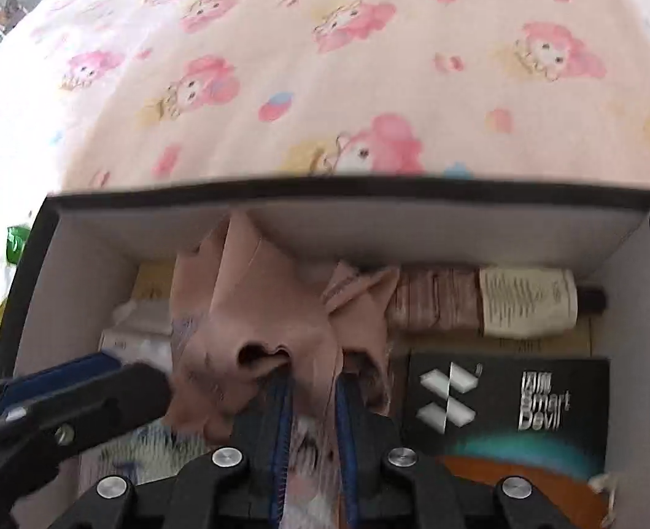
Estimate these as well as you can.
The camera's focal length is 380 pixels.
- From the camera, how far is the point at (166, 11)?
- 15.8 inches.
- Does the point at (285, 128) sit beyond the 8 inches mark from the camera? Reply YES or NO.
- YES.
- What's the range from the camera to the point at (43, 224)?
- 6.6 inches.
